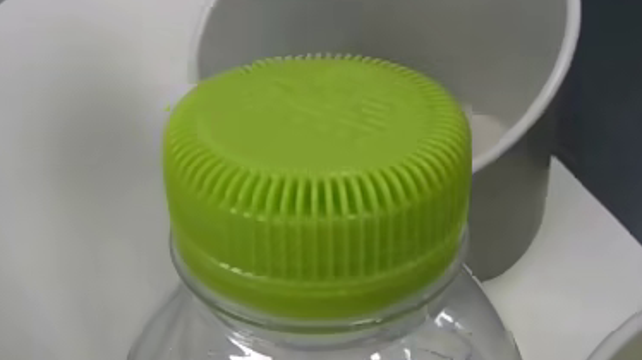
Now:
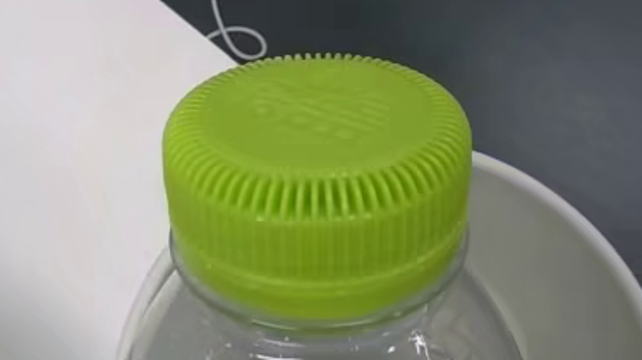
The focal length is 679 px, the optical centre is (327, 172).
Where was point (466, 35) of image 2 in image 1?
[606, 86]
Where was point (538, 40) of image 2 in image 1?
out of view
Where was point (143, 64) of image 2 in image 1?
out of view
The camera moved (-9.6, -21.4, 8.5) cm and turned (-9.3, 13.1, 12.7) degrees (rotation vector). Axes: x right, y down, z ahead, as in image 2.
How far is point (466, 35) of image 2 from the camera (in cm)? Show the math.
In image 1: (606, 86)
Lens distortion: small
Without the rotation = (606, 86) rotated by (9.3, -13.1, -12.7) degrees = (409, -62)
Shift in y = -62 - 35 = -97 px
Pixels from centre = -62 - 172 = -234 px
Depth = (focal length * move down - pixels from centre * move ahead) / shift = (679 * (-21.4) - (-234) * 8.5) / (-97) = (-14530.6 - (-1989)) / (-97) = -12541.6 / (-97) = 129.3 cm
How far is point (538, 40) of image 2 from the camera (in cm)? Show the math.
In image 1: out of view, so can't triangulate
Depth ~ 127.0 cm
